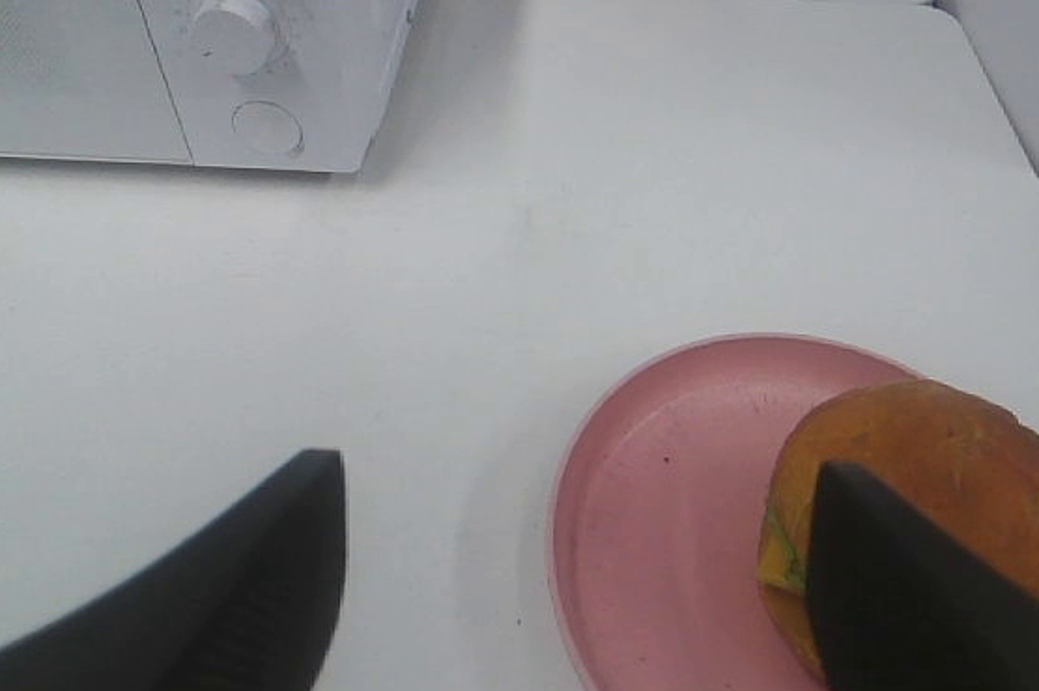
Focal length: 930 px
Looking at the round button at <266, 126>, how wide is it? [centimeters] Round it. Something like 4 centimeters.
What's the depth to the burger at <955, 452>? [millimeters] Roughly 295 millimeters from the viewpoint.
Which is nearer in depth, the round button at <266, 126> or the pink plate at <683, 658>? Closer: the pink plate
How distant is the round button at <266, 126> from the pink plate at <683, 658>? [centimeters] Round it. Straight line: 34 centimeters.
